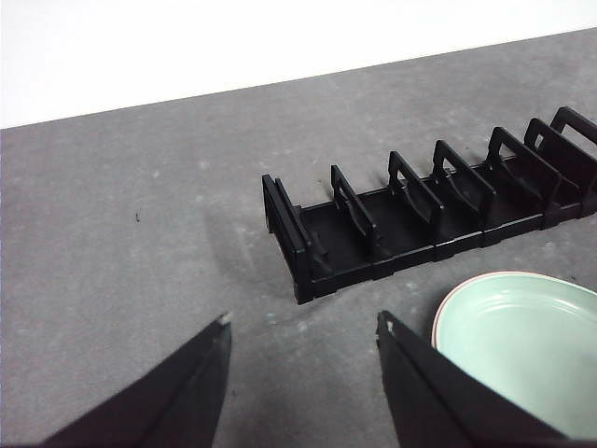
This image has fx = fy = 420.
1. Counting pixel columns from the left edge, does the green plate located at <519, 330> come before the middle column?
No
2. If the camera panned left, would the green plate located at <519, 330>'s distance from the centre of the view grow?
Yes
